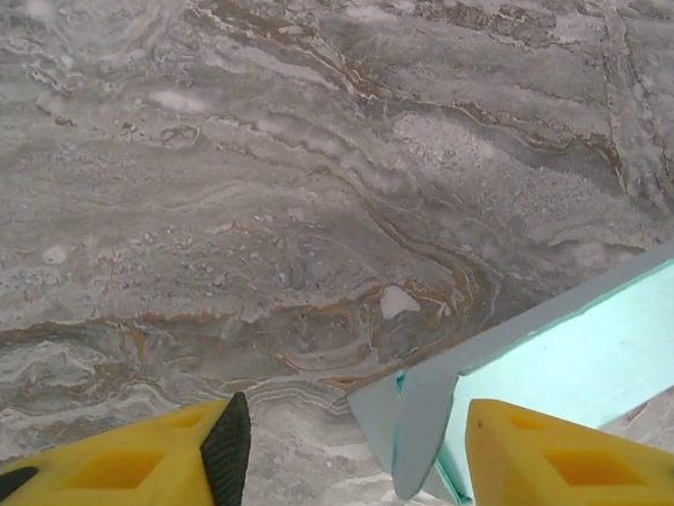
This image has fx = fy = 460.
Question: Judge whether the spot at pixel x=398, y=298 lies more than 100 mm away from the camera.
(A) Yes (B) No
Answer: A

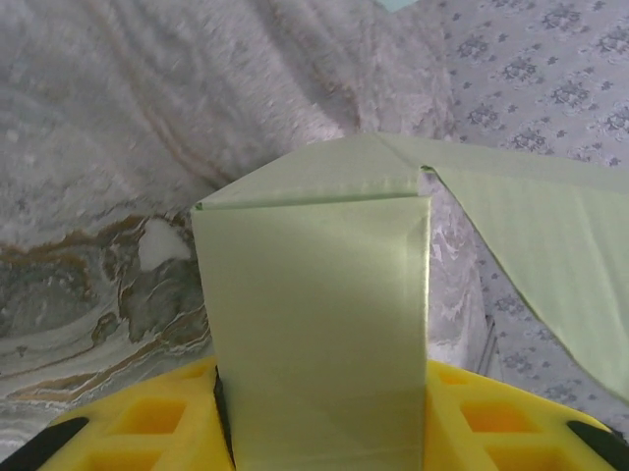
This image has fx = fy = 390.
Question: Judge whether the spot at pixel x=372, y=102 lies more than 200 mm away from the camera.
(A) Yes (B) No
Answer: A

